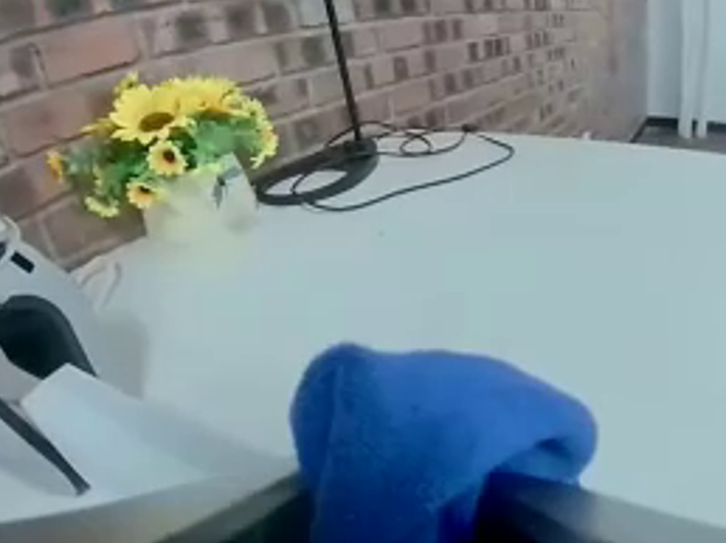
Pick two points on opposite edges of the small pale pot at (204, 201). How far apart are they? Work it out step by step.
Physical span ≈ 12.3 cm
Opposite edges: (143, 218), (254, 196)
Apparent span = sqrt((254 - 143)^2 + (218 - 196)^2) = 113 px
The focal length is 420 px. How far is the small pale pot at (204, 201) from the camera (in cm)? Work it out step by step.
Distance = focal length * physical span / apparent span = 420 * 12.3 / 113 = 45.7 cm
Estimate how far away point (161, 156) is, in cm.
35.6
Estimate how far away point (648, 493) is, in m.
0.142
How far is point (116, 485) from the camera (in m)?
0.162
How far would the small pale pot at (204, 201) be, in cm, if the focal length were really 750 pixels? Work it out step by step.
Distance = focal length * physical span / apparent span = 750 * 12.3 / 113 = 81.6 cm
